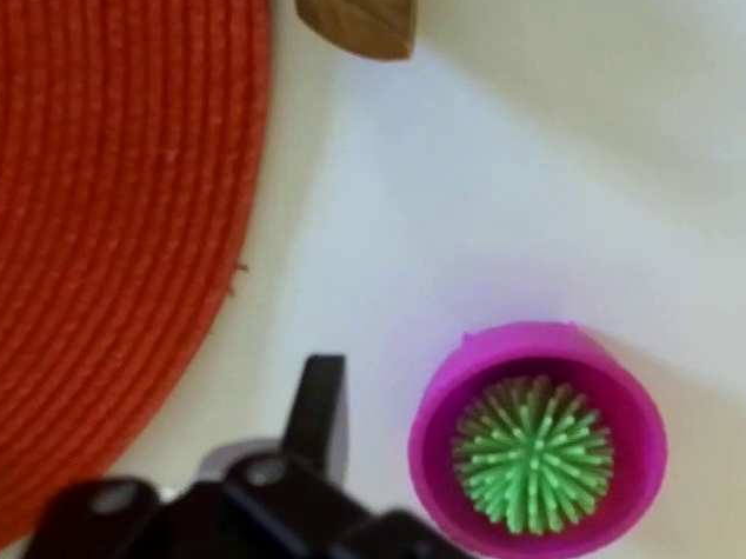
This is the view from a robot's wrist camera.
Q: the scrub brush, width
(A) 73 millimetres
(B) 40 millimetres
(C) 22 millimetres
A: B
